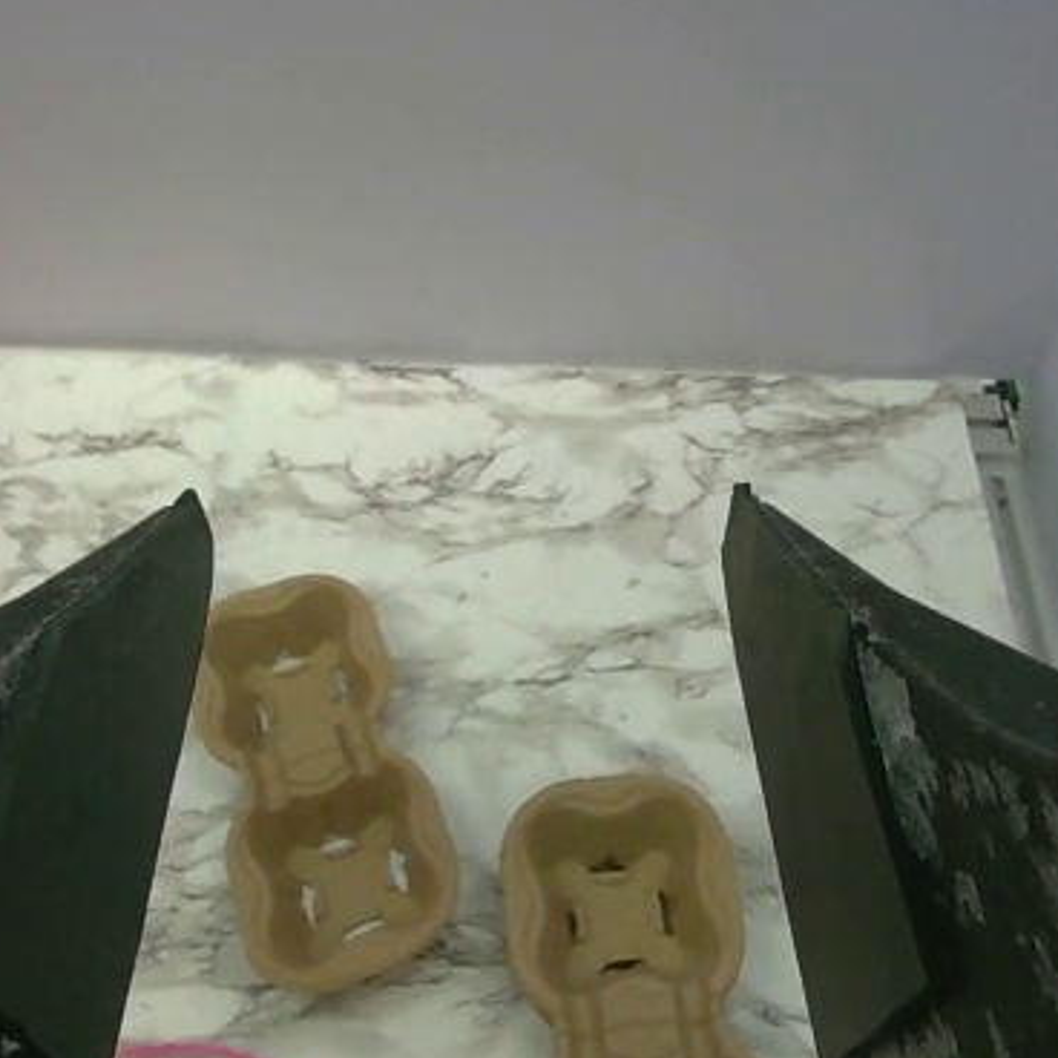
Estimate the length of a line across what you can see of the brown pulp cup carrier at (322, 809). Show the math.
True size ~ 21.1 cm
Edges: (255, 589), (373, 974)
Apparent size = sqrt((373 - 255)**2 + (974 - 589)**2) = 403 px
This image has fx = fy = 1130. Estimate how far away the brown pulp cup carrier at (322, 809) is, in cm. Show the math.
Distance from the camera = focal length * true size / apparent size = 1130 * 21.1 / 403 = 59.2 cm
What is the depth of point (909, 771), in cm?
8.3
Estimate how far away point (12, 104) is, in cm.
65.3
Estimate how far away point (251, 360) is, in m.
0.80
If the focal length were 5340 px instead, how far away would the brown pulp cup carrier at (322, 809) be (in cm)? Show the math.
Distance from the camera = focal length * true size / apparent size = 5340 * 21.1 / 403 = 279.6 cm
